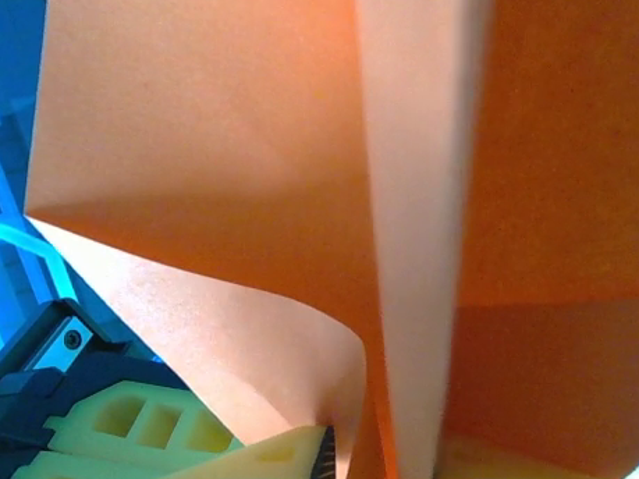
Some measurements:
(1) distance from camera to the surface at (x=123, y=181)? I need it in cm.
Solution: In camera coordinates, the surface at (x=123, y=181) has a depth of 9.1cm.
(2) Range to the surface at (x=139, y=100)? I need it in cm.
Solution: The surface at (x=139, y=100) is at a depth of 8.7cm.
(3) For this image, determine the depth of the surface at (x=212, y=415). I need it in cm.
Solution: The surface at (x=212, y=415) is at a depth of 12.3cm.
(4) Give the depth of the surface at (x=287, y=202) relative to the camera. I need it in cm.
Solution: The camera is separated from the surface at (x=287, y=202) by 8.3cm.
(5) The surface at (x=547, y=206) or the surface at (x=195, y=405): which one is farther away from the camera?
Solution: From the camera's viewpoint, the farther of the surface at (x=547, y=206) and the surface at (x=195, y=405) is the surface at (x=195, y=405).
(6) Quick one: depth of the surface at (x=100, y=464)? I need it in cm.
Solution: Along the camera's viewing axis, the surface at (x=100, y=464) is 11.5cm out.
